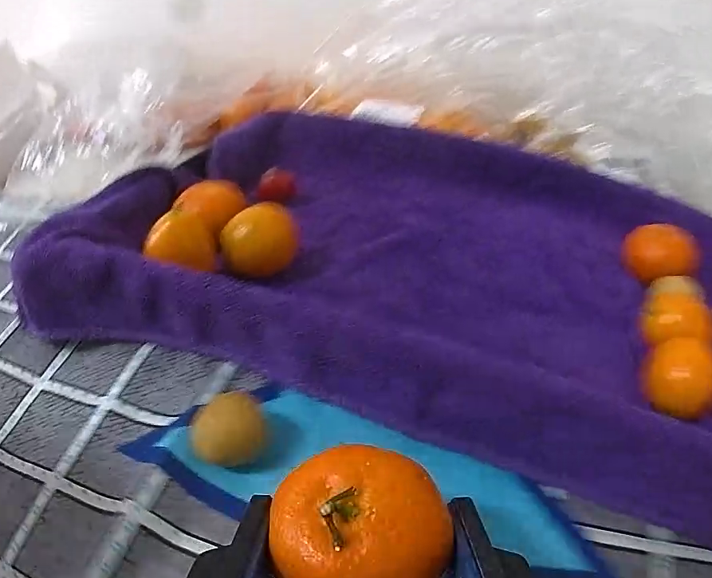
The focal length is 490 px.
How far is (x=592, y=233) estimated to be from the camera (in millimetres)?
272

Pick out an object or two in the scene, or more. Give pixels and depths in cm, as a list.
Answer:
- purple towel [431, 289]: 22.1 cm

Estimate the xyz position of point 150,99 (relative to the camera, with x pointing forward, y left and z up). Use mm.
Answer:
(348, 160, 158)

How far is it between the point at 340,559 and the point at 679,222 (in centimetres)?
28.2

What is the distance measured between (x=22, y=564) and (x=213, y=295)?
115 mm

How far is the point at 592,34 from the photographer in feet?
1.13

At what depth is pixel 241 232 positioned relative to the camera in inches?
8.40

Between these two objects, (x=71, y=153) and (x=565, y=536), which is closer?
(x=565, y=536)

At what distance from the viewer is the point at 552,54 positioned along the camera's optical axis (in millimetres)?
354

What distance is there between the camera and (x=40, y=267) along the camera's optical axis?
0.19 m

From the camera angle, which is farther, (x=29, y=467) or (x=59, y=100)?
(x=59, y=100)

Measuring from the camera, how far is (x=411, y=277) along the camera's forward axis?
22.8 centimetres

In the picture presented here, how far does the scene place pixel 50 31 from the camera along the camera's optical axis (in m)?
0.52

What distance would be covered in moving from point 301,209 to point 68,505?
0.20 m

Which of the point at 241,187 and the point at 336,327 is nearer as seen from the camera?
the point at 336,327

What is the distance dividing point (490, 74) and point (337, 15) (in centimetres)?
16.4

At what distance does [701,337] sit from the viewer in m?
0.17

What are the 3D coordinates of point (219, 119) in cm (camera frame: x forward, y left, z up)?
(35.7, 10.4, 13.5)
